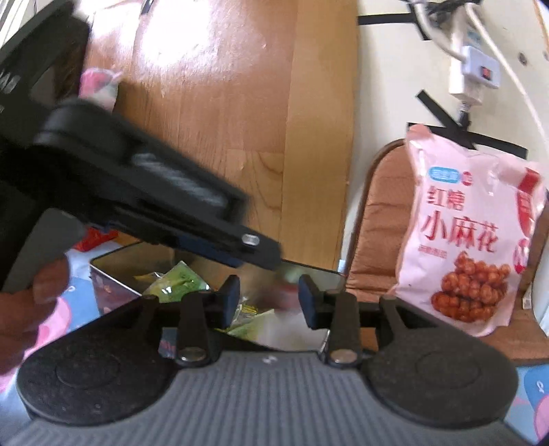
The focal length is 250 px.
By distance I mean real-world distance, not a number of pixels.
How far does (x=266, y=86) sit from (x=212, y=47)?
117 millimetres

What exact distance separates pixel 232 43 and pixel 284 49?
81 mm

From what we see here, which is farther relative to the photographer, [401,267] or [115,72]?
[115,72]

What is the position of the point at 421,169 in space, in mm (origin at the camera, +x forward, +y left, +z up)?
(232, -162, 53)

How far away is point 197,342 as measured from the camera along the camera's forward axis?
62 mm

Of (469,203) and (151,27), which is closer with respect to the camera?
(469,203)

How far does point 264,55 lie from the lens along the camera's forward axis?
29.8cm

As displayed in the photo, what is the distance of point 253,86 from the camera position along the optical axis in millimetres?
315

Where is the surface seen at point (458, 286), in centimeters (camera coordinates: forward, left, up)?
(21.0, -20.3, -7.1)

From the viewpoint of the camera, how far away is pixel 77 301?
0.23m

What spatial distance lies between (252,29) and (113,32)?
34.2 centimetres

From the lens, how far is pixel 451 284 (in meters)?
0.21

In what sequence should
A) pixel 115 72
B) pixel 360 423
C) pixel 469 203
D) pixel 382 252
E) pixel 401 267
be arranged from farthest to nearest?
1. pixel 115 72
2. pixel 382 252
3. pixel 401 267
4. pixel 469 203
5. pixel 360 423

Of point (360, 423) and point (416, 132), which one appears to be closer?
point (360, 423)

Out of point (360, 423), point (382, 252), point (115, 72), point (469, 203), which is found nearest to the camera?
point (360, 423)

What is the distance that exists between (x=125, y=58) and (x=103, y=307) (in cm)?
45.4

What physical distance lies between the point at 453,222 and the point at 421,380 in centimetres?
22.8

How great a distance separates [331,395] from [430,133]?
280 mm

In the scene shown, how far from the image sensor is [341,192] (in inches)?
12.94

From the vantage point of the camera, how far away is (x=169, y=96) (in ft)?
1.18

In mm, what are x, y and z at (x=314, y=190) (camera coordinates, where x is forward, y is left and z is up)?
(338, -63, 40)

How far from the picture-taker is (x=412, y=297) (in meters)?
0.25

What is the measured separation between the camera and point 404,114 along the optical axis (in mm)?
287
